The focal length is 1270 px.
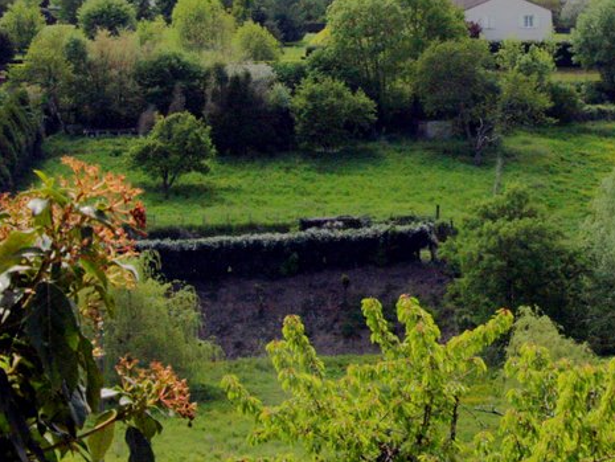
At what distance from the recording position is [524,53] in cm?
6351

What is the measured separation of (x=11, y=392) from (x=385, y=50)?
191 feet

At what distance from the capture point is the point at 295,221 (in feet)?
158

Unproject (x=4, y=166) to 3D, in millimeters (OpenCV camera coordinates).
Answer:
(-11641, -2539, 50190)

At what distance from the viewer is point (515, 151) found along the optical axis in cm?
5668

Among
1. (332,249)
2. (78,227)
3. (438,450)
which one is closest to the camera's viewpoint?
(78,227)

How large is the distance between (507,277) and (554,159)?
16628 millimetres

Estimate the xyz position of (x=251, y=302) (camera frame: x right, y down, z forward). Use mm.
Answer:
(-1903, 2464, 44695)

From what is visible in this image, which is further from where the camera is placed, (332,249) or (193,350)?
(332,249)

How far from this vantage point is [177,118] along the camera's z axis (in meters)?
52.3

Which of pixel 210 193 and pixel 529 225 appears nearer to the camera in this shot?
pixel 529 225

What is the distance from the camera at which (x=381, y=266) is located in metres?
46.2

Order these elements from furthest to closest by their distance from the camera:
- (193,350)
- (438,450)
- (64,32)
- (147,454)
(64,32)
(193,350)
(438,450)
(147,454)

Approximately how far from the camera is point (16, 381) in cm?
445

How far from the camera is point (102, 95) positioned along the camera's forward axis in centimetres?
5950

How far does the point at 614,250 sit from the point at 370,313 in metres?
28.8

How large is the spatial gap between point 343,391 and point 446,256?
102 feet

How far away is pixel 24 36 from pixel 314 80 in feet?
60.7

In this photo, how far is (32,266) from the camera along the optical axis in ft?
12.9

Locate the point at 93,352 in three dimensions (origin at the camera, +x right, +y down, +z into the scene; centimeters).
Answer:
(-70, 40, 430)

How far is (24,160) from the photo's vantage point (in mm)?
53911

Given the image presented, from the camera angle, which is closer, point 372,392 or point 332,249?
point 372,392

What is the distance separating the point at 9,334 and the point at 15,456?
422mm
